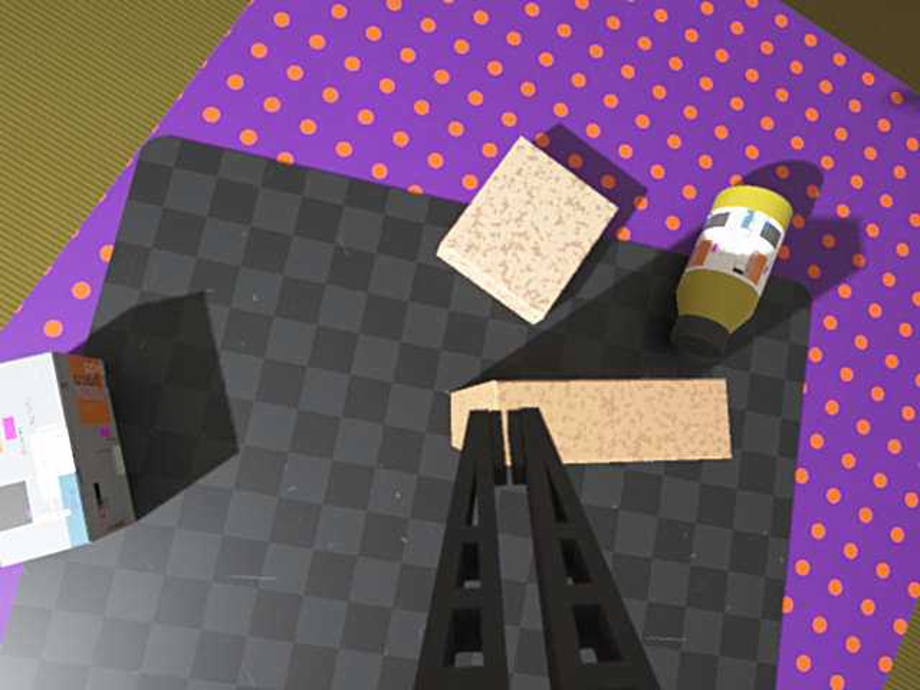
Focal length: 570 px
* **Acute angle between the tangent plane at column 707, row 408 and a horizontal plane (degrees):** 0
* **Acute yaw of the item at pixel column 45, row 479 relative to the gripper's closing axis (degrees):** 78
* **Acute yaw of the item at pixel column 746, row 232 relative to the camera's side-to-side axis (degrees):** 64
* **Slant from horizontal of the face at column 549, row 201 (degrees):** 0
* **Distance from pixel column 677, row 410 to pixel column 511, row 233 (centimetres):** 15.2
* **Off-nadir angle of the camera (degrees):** 10
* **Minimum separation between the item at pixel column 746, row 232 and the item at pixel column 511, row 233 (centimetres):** 5.4
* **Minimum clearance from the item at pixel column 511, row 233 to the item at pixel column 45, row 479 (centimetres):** 19.4
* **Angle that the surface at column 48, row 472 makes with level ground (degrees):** 0
